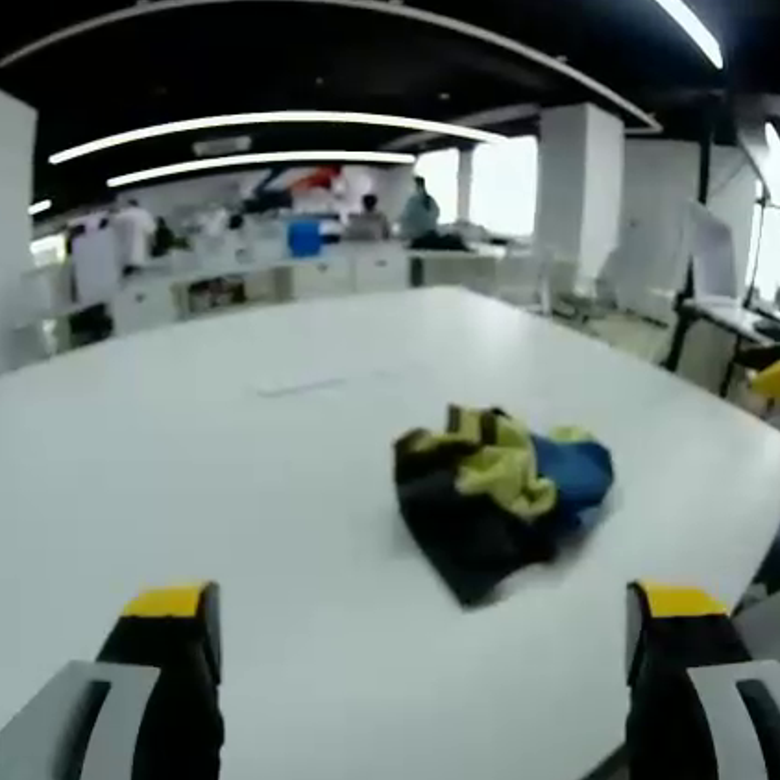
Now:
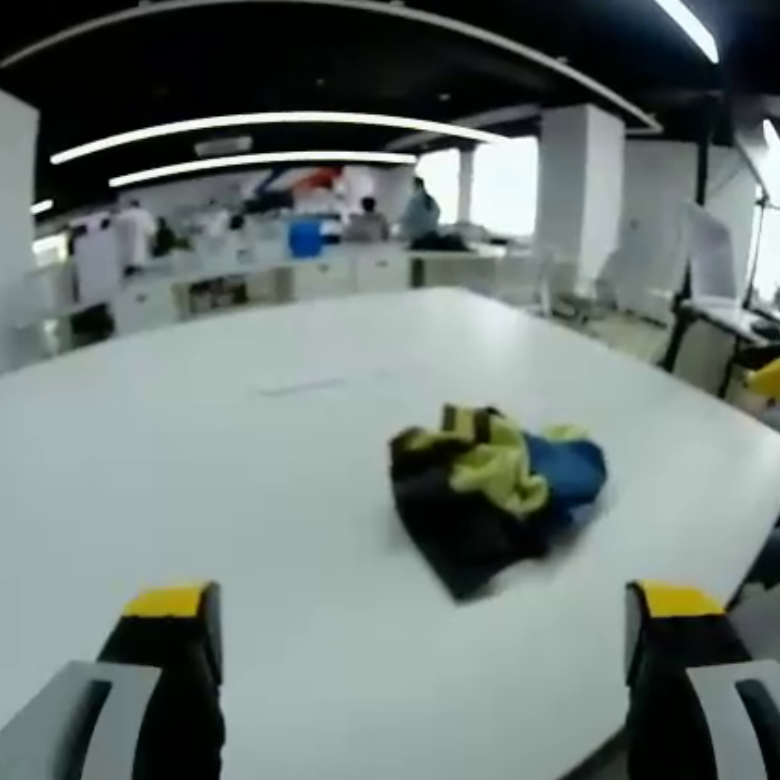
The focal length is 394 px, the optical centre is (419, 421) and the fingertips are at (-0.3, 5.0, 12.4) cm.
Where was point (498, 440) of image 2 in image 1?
[504, 442]
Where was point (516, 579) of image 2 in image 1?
[523, 584]
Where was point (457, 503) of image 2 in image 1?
[463, 506]
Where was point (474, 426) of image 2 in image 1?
[479, 427]
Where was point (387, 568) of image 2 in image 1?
[390, 572]
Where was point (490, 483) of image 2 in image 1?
[497, 486]
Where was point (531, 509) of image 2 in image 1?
[539, 512]
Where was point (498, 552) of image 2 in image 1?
[505, 557]
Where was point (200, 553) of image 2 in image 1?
[199, 553]
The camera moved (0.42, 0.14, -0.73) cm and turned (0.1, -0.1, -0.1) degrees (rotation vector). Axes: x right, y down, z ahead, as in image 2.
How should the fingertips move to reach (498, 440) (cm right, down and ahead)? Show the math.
In image 1: (504, 442)
Lens distortion: small
Corrected for the turn = (504, 442) rotated by (-0.1, 0.1, 0.1) degrees = (505, 443)
Shift in x = 505 - 498 = 7 px, too small to triangulate
Depth ≈ 34.6 cm
Right of the camera = (x - centre x) × depth / focal length = (498 - 419) × 34.6 / 394 = 6.9 cm
Down from the camera = (y - centre y) × depth / focal length = (440 - 421) × 34.6 / 394 = 1.7 cm
From the fingertips = (right, down, depth) - fingertips = (6.9, 1.7, 34.6) - (-0.3, 5.0, 12.4) = (7.2, -3.3, 22.2) cm
Would the fingertips close on that exact spot? no
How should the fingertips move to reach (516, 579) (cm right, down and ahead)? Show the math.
In image 1: (523, 584)
Lens distortion: too large to triangulate
Depth ≈ 28.5 cm
Right of the camera ≈ 7.6 cm
Down from the camera ≈ 12.4 cm
From the fingertips = (right, down, depth) - fingertips = (7.6, 12.4, 28.5) - (-0.3, 5.0, 12.4) = (7.9, 7.4, 16.1) cm
Would the fingertips close on that exact spot? no
